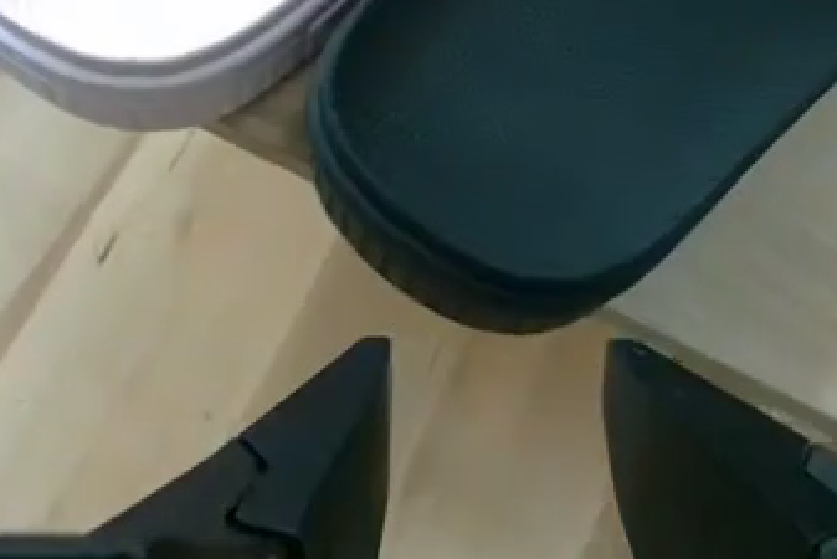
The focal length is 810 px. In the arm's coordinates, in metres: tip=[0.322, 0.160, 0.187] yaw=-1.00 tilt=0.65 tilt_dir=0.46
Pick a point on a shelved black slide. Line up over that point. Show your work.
Shelved black slide: pixel (684, 60)
Where the gripper would land: (425, 449)
Gap right in the image ≈ 0.038 m
Gap up in the image ≈ 0.063 m
Image right, in the arm's axes = (cos(yaw), sin(yaw)) = (cos(-1.00), sin(-1.00)) = (0.540, -0.841)
Image up, in the arm's axes = (-sin(yaw), cos(yaw)) = (0.841, 0.540)
Move = gap right × image right + gap up × image up = 0.038 × (0.540, -0.841) + 0.063 × (0.841, 0.540) = (0.074, 0.002) m
New position = tip + move = (0.322, 0.160) + (0.074, 0.002) = (0.396, 0.162) m
Length of the move = √(0.074² + 0.002²) = 0.074 m
Lined up before the move (within 0.02 m)? 0.074 ≥ 0.02, so no
